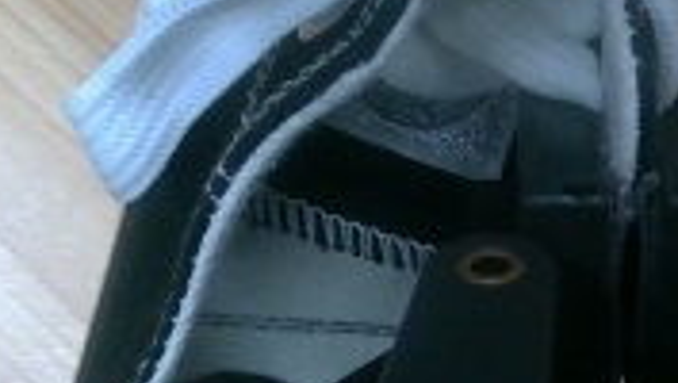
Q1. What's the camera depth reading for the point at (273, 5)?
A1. roughly 3 in

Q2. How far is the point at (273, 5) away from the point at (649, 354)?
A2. roughly 2 in

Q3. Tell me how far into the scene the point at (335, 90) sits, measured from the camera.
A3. roughly 4 in

